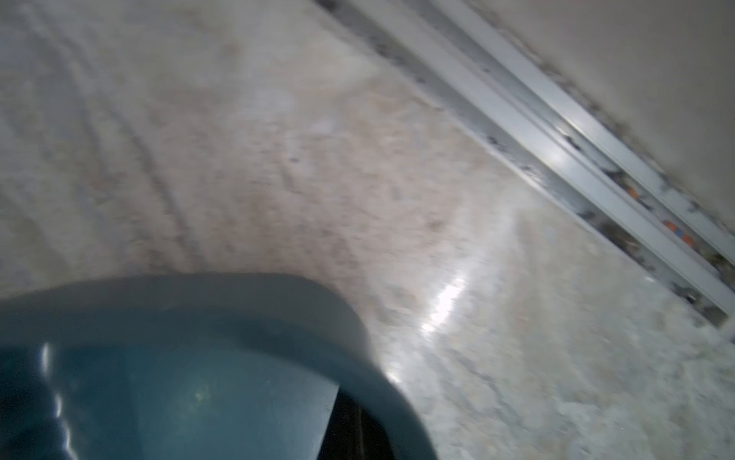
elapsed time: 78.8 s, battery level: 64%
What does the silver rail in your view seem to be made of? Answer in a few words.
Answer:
Metal, likely aluminium
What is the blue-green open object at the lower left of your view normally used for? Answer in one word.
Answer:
Holding
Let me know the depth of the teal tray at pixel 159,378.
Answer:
11.8 centimeters
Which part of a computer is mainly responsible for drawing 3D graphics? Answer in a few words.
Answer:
The graphics card (GPU)
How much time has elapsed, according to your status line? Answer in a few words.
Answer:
78.8 s
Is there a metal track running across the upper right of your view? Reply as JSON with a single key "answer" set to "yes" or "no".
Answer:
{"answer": "yes"}
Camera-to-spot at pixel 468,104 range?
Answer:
11.7 centimeters
